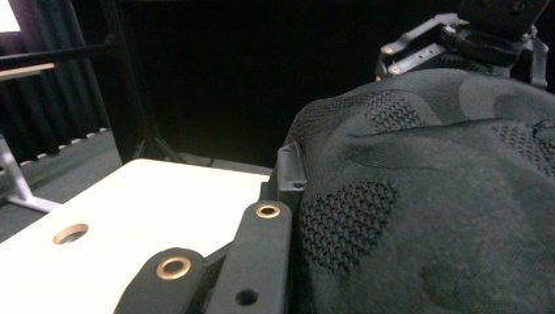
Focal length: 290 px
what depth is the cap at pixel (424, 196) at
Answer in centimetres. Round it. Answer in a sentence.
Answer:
The distance between the camera and the cap at pixel (424, 196) comes out to 6 centimetres.
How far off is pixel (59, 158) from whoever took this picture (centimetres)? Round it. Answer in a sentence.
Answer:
From the look of it, pixel (59, 158) is 204 centimetres from the camera.
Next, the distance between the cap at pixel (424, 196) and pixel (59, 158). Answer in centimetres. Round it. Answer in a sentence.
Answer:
The cap at pixel (424, 196) and pixel (59, 158) sit about 255 centimetres from each other.
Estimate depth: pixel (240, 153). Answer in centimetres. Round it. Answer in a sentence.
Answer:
Seen from the camera, pixel (240, 153) lies at a depth of 142 centimetres.
